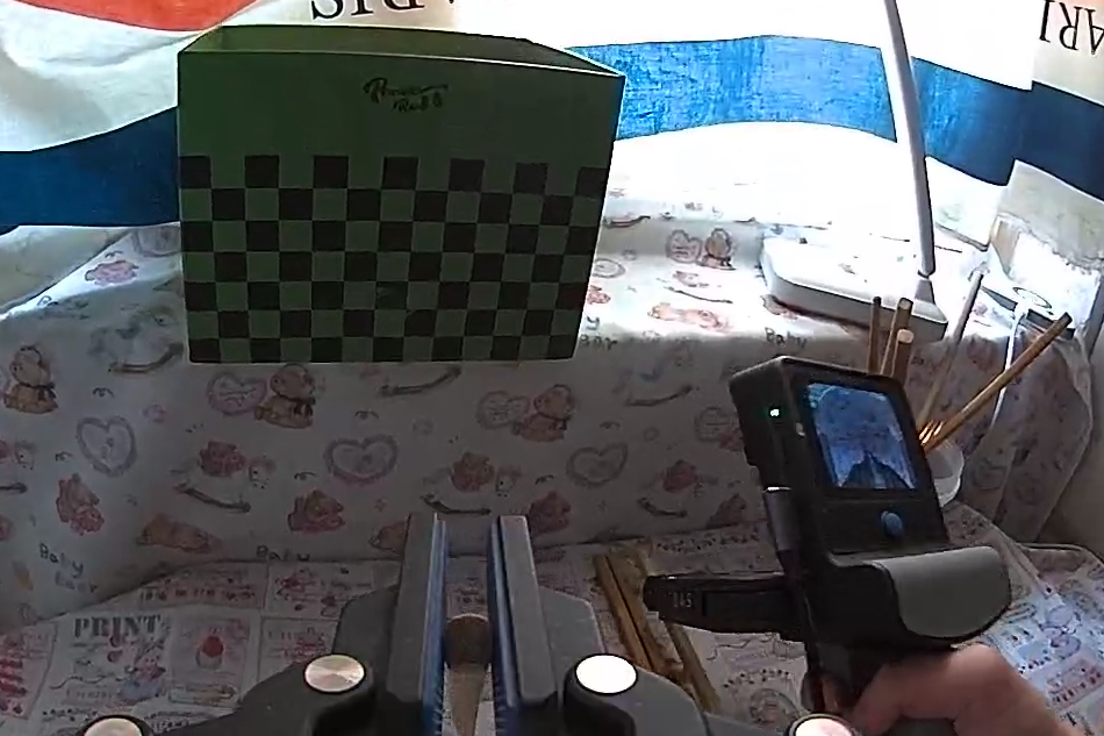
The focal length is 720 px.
Q1. The green checkered box at [398, 204] stays put; if you carried the cup at [952, 465] there, would you move it right or left across the image?
A1. Left.

Q2. If the white desk lamp at [903, 99] were slid to the cup at [952, 465], which way would it move in the image, down or up?
A2. Down.

Q3. The green checkered box at [398, 204] is where the white desk lamp at [903, 99] has to end up. Which way does it move, left or right?
A3. Left.

